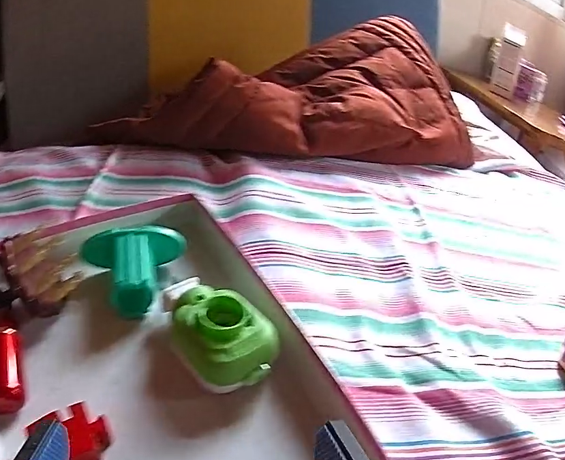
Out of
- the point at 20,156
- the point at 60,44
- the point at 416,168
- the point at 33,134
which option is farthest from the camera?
the point at 33,134

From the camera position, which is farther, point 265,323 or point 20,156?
point 20,156

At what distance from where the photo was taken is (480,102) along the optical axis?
1143mm

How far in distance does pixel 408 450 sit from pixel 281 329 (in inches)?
4.31

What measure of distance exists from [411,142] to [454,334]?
31.3 cm

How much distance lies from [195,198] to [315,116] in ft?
0.76

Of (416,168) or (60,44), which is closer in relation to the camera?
(416,168)

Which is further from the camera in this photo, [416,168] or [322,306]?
[416,168]

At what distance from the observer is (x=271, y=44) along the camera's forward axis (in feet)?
3.15

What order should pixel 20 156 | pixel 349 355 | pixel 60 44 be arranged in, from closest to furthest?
pixel 349 355 → pixel 20 156 → pixel 60 44

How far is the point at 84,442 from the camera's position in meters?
0.17

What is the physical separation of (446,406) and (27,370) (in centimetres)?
27.7

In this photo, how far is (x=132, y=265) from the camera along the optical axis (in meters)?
0.26

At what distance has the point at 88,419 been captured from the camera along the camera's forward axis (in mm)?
186

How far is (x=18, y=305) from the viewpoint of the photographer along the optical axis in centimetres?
25.9

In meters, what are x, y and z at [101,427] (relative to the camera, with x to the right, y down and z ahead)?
(-0.091, 0.100, 0.183)

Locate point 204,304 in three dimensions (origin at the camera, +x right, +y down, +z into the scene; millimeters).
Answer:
(-44, 42, 233)

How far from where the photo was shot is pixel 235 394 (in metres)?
0.23

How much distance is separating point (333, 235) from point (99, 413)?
259mm

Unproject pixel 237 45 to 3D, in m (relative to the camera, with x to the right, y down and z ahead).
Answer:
(-0.086, -0.450, 0.945)

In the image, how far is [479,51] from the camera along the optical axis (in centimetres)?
135.6

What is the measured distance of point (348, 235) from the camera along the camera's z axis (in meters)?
0.40

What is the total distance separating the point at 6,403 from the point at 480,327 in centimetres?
35.7
